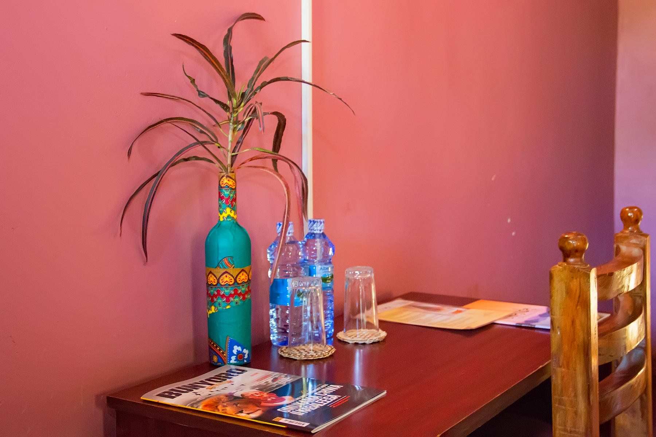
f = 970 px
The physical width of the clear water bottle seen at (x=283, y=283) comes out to 5 cm.
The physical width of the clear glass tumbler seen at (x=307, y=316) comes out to 5 cm.
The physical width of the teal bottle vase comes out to 7 cm.
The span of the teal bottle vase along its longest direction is 30 cm.
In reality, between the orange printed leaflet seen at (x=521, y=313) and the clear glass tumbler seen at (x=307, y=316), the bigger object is the orange printed leaflet.
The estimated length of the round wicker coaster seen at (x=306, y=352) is 9 cm.
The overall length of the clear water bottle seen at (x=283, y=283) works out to 21 cm.
